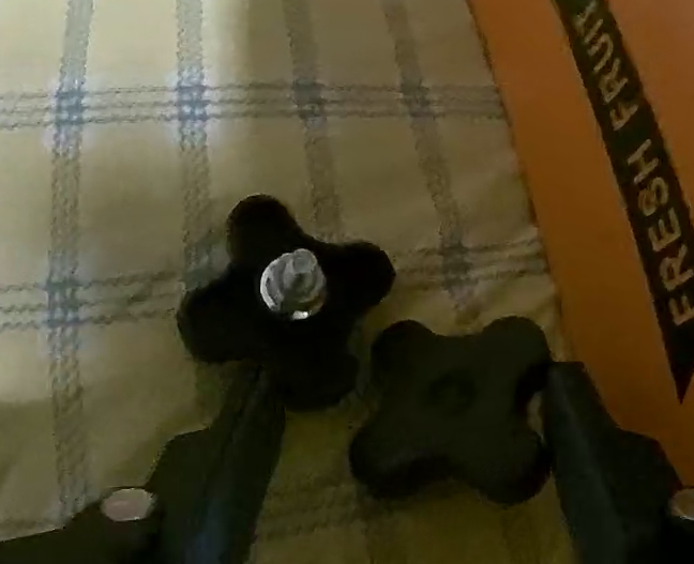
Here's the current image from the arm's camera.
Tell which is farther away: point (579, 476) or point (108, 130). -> point (108, 130)
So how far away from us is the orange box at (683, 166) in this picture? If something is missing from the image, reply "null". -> about 10.3 cm
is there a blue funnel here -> nope
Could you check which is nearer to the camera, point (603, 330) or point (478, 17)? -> point (603, 330)
